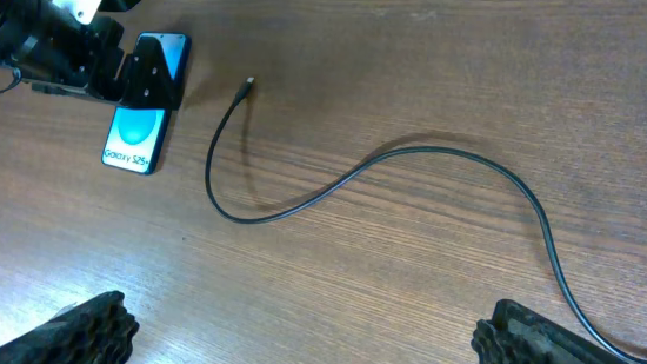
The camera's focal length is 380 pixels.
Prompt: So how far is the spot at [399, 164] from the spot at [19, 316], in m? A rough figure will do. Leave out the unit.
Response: 0.46

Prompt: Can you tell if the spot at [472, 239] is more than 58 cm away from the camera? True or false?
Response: False.

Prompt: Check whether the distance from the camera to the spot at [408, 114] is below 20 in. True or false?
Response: True.

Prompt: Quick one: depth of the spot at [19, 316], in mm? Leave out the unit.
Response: 426

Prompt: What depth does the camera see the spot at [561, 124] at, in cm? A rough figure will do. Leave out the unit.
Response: 28

